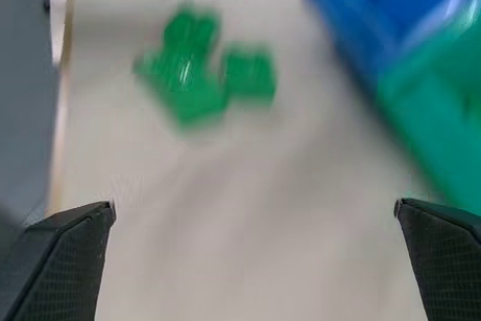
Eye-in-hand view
A gripper closing on the green block at (247, 68) needs an opening of about 33 mm.
The green block at (247, 68) sits 252 mm from the camera.
